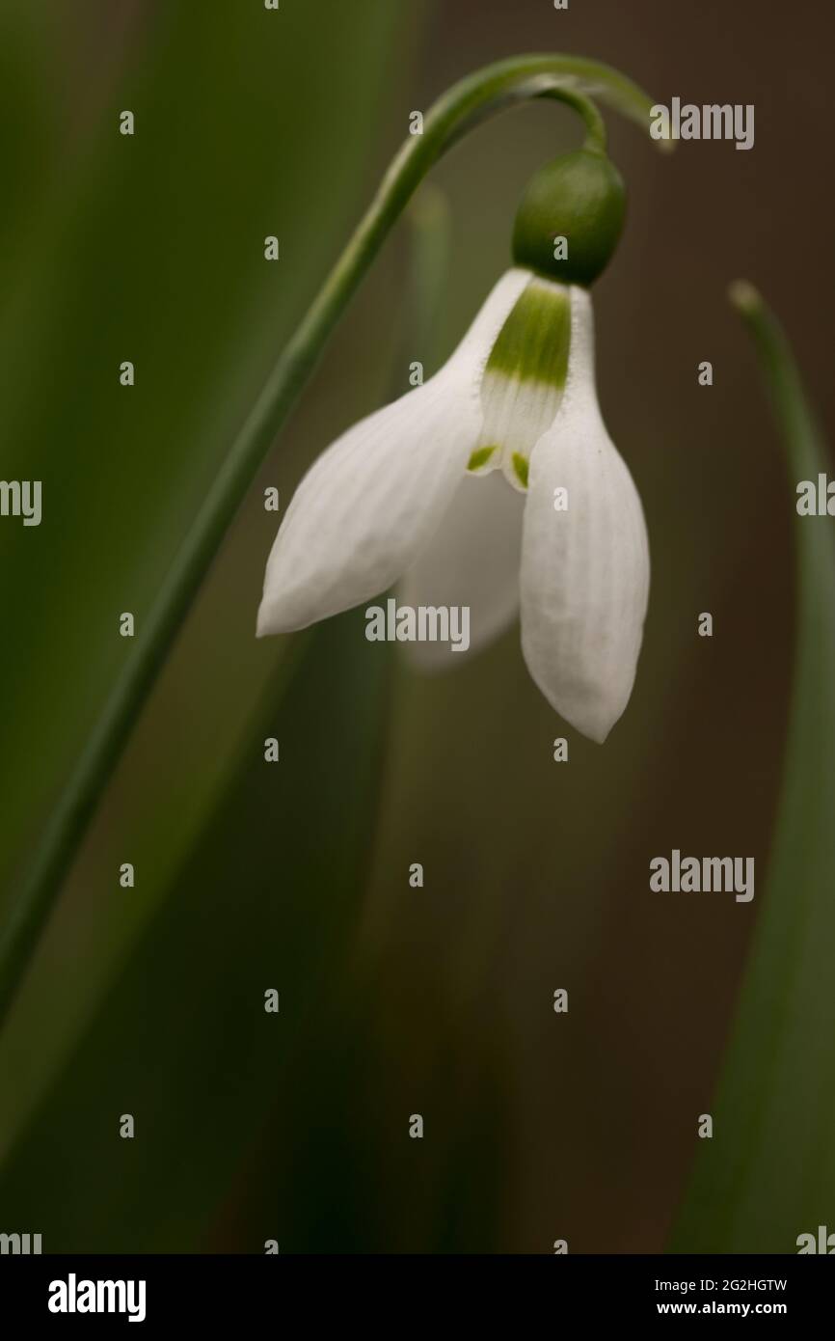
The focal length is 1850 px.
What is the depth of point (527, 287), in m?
0.095
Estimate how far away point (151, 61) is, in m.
0.113
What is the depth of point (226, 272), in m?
0.115
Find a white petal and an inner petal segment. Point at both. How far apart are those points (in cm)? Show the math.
White petal: at (581, 558), depth: about 8.9 cm
Inner petal segment: at (525, 380), depth: about 9.4 cm
Offset across the image: about 1.0 cm
Depth offset = 9.4 - 8.9 = 0.5 cm
Total distance = sqrt(offset across the image^2 + depth offset^2) = sqrt(1.0^2 + 0.5^2) = 1.1 cm
